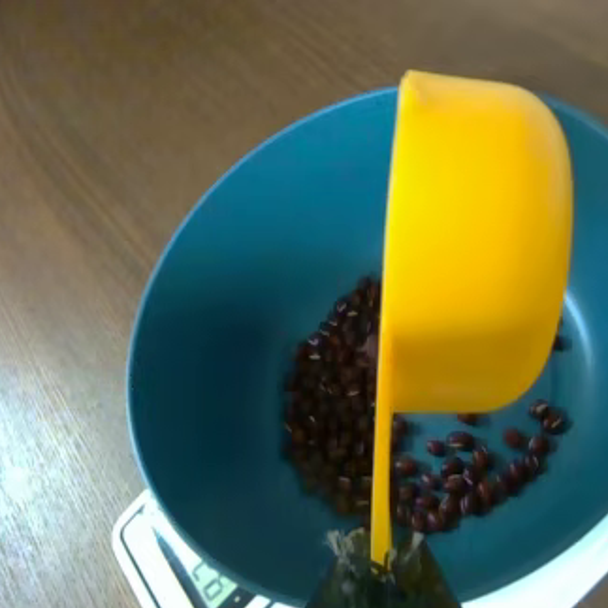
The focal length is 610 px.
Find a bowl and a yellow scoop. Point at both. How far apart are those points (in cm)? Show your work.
Bowl: at (277, 241), depth ≈ 24.0 cm
Yellow scoop: at (479, 223), depth ≈ 10.3 cm
Offset in the image plane ≈ 6.2 cm
Depth offset = 24.0 - 10.3 = 13.7 cm
Distance = sqrt(offset in the image plane^2 + depth offset^2) = sqrt(6.2^2 + 13.7^2) = 15.0 cm
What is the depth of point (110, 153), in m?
0.409
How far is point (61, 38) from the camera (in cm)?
49.1
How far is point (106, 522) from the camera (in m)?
0.292
